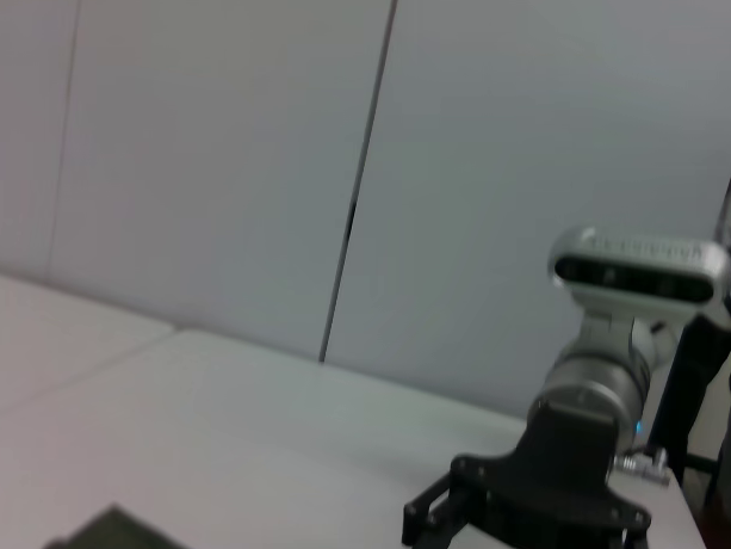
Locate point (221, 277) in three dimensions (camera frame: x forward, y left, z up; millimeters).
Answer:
(889, 177, -4)

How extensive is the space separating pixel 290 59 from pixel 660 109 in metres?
0.397

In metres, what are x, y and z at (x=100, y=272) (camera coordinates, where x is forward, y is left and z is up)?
(0.927, 0.337, 0.002)

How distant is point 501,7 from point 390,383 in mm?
430

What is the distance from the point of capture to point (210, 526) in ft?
1.630

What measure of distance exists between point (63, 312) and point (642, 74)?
0.694m

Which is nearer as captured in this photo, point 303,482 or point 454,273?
point 303,482

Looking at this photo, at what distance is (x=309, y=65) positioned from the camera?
81.9cm

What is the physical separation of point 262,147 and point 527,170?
302mm

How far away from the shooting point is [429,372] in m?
0.850

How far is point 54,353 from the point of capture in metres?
0.737

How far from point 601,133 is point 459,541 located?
445 millimetres

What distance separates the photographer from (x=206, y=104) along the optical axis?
2.805ft

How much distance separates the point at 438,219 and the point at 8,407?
46.6 cm

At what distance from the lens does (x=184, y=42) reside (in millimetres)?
849

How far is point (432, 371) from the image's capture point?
0.849 metres

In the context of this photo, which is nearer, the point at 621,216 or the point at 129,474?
the point at 129,474

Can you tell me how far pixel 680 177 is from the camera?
75.7cm

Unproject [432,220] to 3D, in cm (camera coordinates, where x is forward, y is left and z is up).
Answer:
(81.8, -7.5, 6.1)

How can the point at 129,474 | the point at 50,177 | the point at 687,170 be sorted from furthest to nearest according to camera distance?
the point at 50,177 > the point at 687,170 > the point at 129,474

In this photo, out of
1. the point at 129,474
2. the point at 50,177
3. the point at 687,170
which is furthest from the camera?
the point at 50,177

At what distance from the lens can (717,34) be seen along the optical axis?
72.6cm
